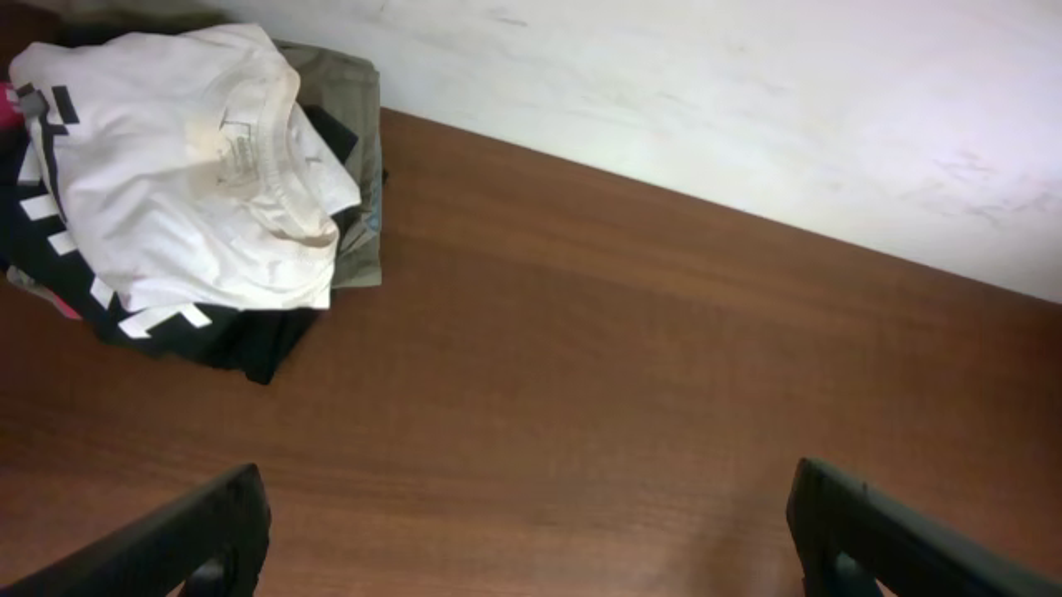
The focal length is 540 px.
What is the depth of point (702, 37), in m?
0.489
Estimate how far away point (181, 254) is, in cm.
40.3
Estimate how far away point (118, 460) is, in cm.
43.5
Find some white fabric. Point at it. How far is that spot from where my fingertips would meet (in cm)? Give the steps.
Where the fingertips would meet: at (528, 490), depth ≈ 9.5 cm
White fabric: at (204, 183), depth ≈ 41.3 cm
Ahead = object depth - fingertip depth = 41.3 - 9.5 = 31.8 cm
Right of the fingertips ≈ -25.3 cm
Down from the fingertips ≈ -12.4 cm
Straight-line distance = √(ahead² + right² + down²) = √(31.8² + (-25.3)² + (-12.4)²) = 42.5 cm
